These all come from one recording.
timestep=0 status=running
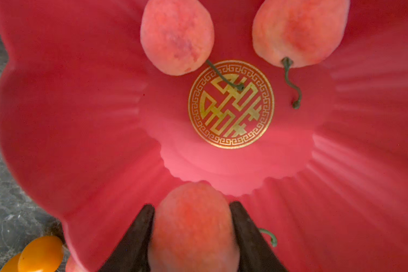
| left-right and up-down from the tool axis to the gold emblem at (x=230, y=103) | 3 centimetres to the right and 3 centimetres up |
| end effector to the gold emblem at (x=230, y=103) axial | 5 centimetres |
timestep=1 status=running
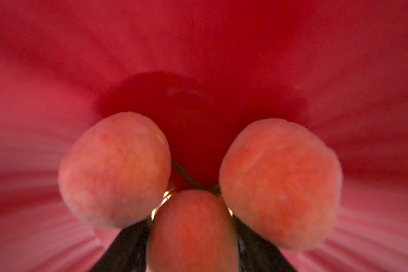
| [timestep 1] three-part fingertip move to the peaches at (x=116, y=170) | 3 centimetres to the left, 4 centimetres up and 2 centimetres back |
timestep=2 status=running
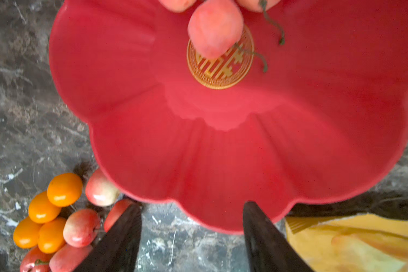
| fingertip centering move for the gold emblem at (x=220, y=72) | 2 centimetres to the right and 4 centimetres up |
